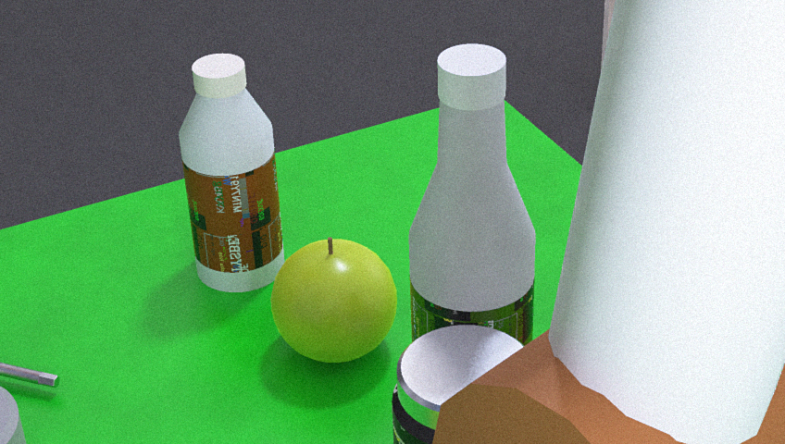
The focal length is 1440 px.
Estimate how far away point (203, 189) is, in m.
0.841
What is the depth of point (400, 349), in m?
0.829
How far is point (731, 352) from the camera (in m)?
0.445
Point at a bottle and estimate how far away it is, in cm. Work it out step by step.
Position in the image: (230, 179)
Edges: (215, 53), (246, 290)
Size in the image = sqrt((246 - 215)**2 + (290 - 53)**2) = 239 px
Actual size ~ 14.7 cm
Distance = focal length * actual size / size in the image = 1440 * 14.7 / 239 = 88.6 cm
